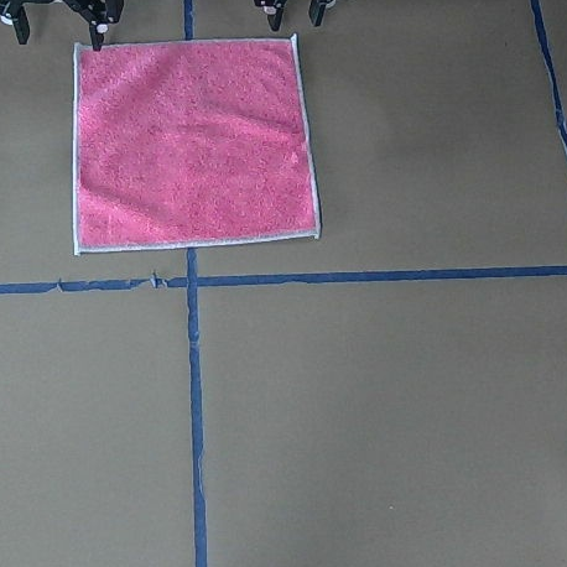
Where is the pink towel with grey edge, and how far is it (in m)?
(180, 142), 0.888 m
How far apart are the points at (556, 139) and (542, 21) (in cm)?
14.9
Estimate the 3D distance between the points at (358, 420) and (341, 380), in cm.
3.9
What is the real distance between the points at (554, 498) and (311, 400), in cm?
23.2
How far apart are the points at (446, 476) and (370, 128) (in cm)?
35.7
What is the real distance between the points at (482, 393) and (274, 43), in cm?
42.4
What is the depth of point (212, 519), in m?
0.75
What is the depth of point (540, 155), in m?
0.91
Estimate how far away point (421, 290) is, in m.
0.84
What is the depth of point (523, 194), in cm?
88.6
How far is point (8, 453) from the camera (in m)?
0.76
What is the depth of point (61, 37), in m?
0.94
